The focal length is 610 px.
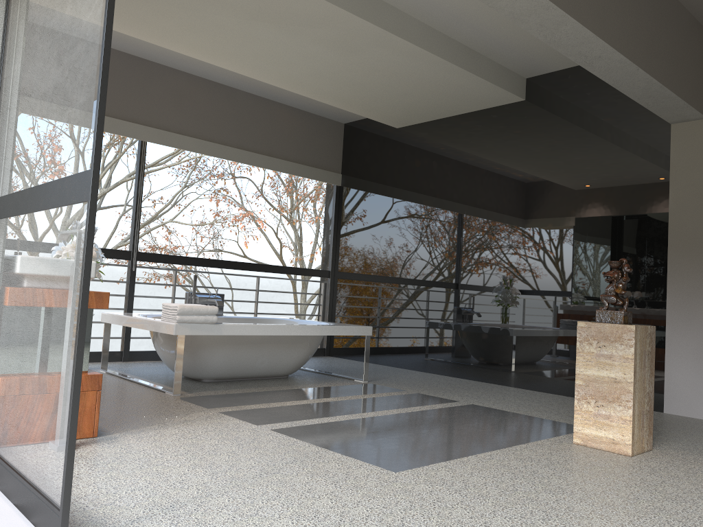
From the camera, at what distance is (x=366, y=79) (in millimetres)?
5648

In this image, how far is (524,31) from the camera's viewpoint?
496 cm

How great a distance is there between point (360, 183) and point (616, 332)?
462 centimetres

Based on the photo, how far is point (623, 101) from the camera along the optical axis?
5.24 meters

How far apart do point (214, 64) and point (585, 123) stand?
11.1ft

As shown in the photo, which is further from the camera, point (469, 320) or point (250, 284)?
point (250, 284)

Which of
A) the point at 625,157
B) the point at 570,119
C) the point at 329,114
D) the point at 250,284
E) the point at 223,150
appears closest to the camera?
the point at 625,157

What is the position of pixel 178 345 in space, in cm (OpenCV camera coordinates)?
(-121, 62, 425)

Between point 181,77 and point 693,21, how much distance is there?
4.68 metres

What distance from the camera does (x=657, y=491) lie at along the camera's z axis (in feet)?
8.60

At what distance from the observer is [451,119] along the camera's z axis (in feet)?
21.7

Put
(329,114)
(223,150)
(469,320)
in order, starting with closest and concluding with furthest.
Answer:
(469,320), (223,150), (329,114)

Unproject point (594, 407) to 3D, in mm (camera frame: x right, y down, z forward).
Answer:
(1354, 836, 3396)

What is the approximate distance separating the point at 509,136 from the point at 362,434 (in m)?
3.77

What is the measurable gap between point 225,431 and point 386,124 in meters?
4.93

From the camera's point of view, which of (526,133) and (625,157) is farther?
(526,133)

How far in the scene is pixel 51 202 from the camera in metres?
2.03

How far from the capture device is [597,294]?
525 cm

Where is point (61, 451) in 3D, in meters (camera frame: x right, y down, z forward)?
(-1.15, 0.77, 2.42)

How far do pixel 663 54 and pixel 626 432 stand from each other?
101 inches

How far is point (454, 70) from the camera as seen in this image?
531cm

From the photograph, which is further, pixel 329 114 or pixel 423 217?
pixel 329 114

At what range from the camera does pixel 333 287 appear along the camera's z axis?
25.4ft
